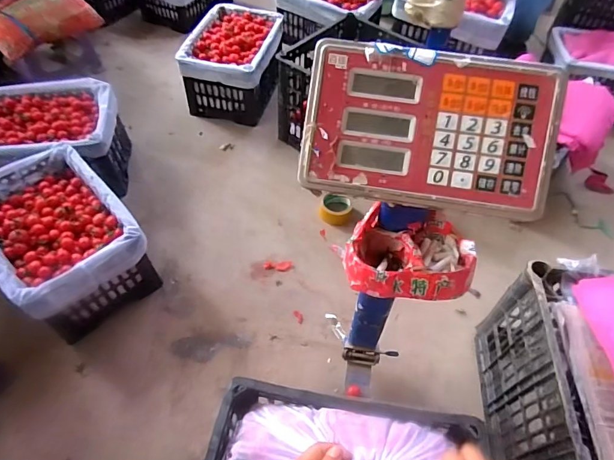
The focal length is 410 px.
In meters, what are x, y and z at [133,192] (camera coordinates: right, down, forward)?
(-0.465, -0.102, 1.124)

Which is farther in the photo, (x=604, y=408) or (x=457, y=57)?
(x=604, y=408)

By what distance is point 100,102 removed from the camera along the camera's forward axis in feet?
3.41

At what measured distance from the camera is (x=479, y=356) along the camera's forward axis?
0.87m

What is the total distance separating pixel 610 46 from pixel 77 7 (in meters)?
1.57

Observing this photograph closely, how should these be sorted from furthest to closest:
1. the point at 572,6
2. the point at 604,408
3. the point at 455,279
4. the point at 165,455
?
the point at 572,6 > the point at 165,455 > the point at 604,408 > the point at 455,279

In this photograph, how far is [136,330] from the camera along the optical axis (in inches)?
35.85

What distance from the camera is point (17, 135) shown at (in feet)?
3.28

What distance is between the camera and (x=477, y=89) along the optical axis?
0.39 m

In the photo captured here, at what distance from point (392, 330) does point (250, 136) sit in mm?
704

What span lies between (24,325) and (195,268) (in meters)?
0.36

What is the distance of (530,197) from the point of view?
389 millimetres

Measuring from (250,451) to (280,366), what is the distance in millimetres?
338

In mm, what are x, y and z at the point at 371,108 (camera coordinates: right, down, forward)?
(64, -119, 402)

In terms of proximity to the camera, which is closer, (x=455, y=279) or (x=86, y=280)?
(x=455, y=279)

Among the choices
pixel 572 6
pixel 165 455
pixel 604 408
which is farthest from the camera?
pixel 572 6

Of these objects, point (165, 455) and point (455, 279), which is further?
point (165, 455)

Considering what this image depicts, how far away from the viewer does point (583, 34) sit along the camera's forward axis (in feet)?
4.11

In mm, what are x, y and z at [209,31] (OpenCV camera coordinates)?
(-295, -606, 1263)

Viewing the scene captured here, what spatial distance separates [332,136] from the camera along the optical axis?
406 millimetres

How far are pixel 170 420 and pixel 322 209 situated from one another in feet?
1.94

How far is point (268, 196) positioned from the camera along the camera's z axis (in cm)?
114.2

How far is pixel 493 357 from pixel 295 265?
1.555 feet
